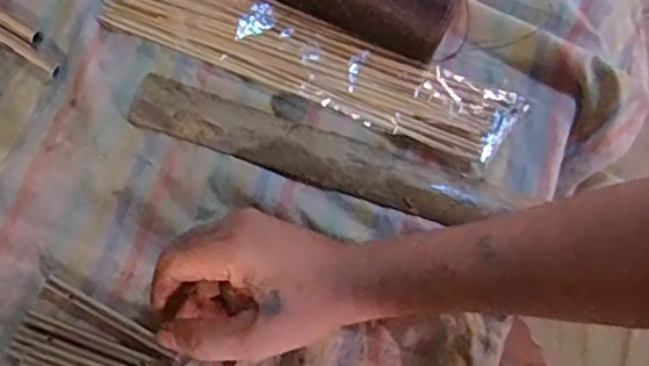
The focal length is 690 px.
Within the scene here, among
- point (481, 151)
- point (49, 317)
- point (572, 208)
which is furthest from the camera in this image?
point (481, 151)

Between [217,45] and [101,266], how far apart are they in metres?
0.174

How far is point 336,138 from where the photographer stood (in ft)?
1.579

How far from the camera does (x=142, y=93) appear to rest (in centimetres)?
48.0

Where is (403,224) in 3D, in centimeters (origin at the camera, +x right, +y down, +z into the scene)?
(5.3, 2.8, 46.2)

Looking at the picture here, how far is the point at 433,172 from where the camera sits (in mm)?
472

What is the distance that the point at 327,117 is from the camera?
0.484 metres

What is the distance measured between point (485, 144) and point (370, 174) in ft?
0.273

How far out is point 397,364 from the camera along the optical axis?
17.07 inches

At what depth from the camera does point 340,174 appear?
469mm

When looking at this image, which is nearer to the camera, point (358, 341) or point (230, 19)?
point (358, 341)

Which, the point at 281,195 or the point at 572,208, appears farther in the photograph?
the point at 281,195

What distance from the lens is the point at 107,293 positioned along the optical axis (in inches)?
17.32

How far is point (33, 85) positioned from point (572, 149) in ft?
1.282

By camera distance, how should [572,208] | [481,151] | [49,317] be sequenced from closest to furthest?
[572,208]
[49,317]
[481,151]

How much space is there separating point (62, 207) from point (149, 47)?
13.1 cm

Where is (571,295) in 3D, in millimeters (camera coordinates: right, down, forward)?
(133, 61, 375)

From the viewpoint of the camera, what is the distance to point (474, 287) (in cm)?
38.4

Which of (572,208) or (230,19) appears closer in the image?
(572,208)

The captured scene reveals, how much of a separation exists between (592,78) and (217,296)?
298 millimetres

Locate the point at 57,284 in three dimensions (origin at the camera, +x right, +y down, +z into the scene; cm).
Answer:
(-17.1, 6.5, 43.9)

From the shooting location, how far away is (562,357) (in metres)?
0.519

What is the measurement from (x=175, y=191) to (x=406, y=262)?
167mm
